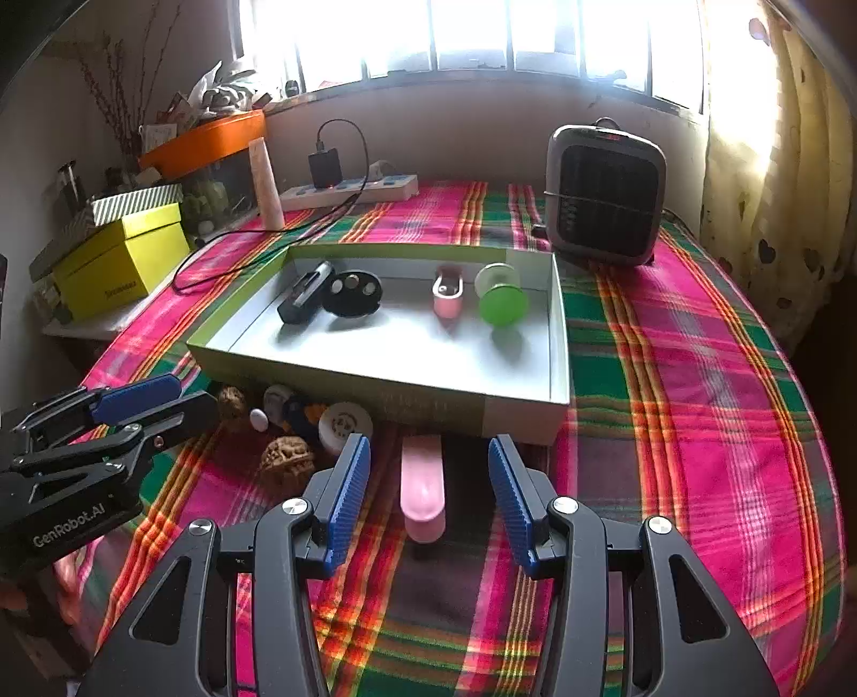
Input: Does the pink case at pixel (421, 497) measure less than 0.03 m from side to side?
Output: Yes.
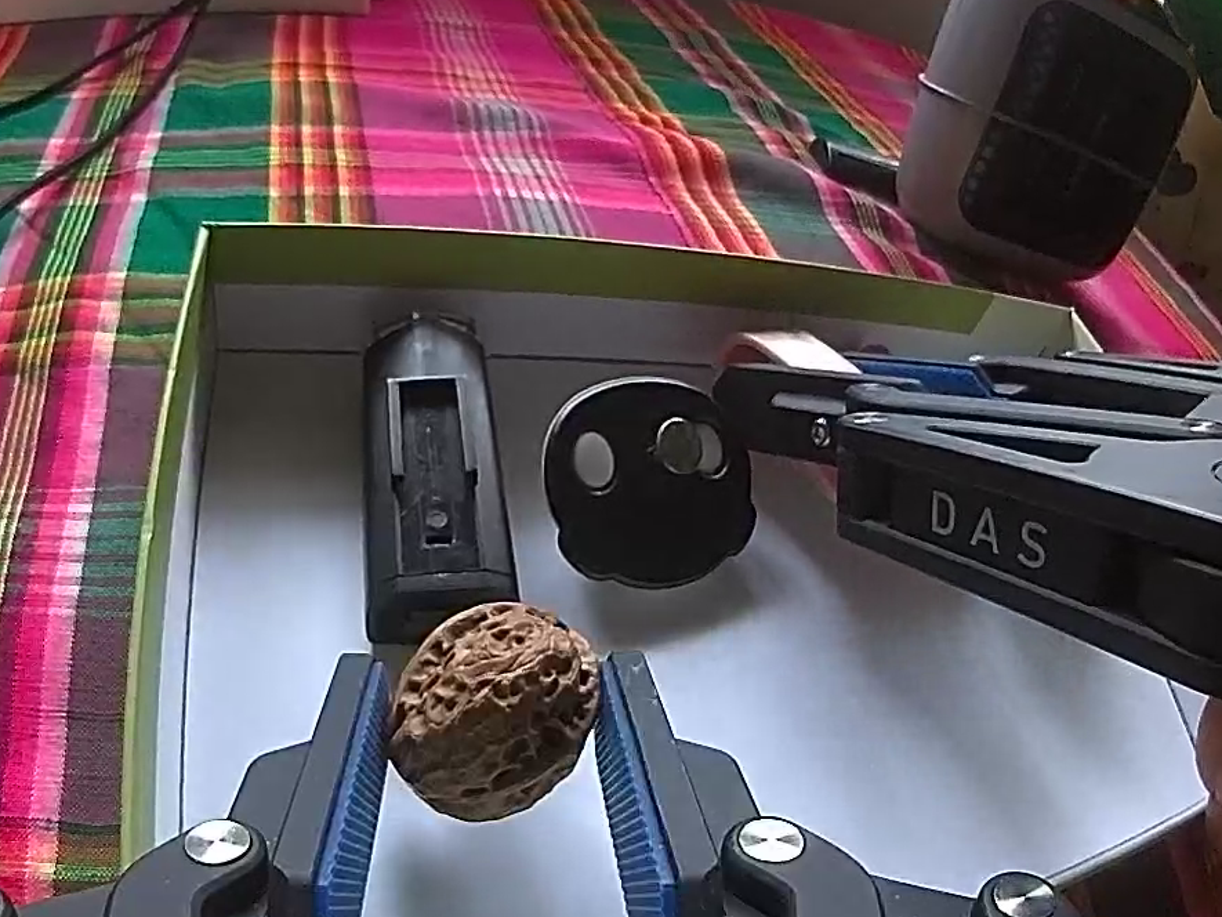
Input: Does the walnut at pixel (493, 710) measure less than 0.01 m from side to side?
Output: No.
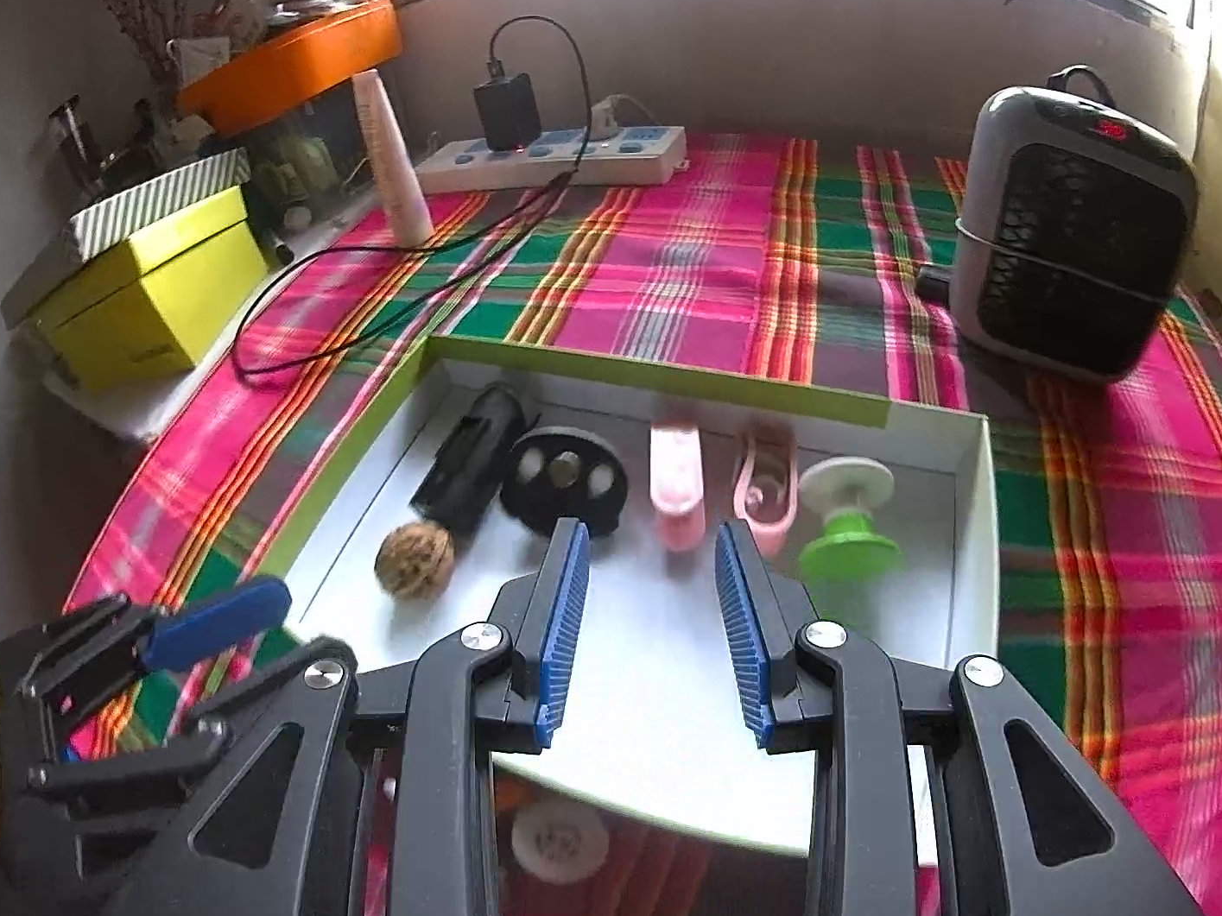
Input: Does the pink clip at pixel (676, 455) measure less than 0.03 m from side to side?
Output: Yes.
